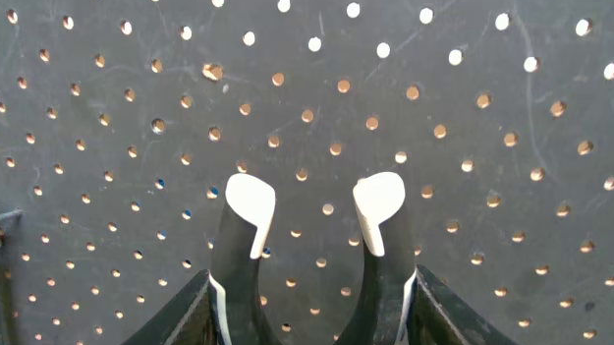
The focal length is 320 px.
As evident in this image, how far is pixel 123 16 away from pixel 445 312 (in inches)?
7.43

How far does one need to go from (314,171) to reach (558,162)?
120 mm

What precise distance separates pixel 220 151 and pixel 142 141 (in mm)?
46

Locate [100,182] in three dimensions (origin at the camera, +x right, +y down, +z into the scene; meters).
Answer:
(-0.123, 0.006, 0.187)

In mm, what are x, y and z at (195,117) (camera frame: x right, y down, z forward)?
(-60, -30, 170)

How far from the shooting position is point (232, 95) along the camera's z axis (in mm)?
164

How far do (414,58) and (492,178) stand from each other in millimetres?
72

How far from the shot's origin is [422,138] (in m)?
0.160

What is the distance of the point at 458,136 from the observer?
15.7 centimetres

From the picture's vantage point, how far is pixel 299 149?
0.552ft

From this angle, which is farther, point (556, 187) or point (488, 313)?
point (488, 313)

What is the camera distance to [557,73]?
0.145m

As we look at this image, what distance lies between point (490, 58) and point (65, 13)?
21.3 centimetres

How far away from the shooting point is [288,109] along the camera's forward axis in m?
0.163

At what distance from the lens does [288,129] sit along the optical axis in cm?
16.6

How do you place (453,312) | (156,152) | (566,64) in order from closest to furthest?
(453,312)
(566,64)
(156,152)

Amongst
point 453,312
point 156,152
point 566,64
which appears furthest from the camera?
point 156,152

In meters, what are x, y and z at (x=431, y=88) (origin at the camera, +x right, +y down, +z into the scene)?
(0.060, -0.040, 0.153)

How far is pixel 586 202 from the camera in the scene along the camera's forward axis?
160 millimetres

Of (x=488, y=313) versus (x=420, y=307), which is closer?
(x=420, y=307)

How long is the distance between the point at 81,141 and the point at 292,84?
128 mm

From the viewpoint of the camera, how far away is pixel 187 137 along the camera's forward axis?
0.569 feet

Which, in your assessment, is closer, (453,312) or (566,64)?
(453,312)
